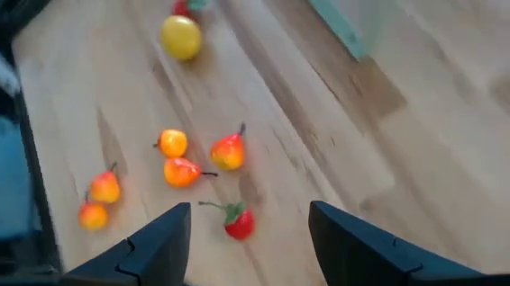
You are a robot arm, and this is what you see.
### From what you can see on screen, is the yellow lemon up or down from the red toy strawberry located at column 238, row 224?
Up

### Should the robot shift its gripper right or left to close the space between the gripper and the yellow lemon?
Left

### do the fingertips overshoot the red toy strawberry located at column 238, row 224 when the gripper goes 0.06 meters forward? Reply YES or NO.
NO

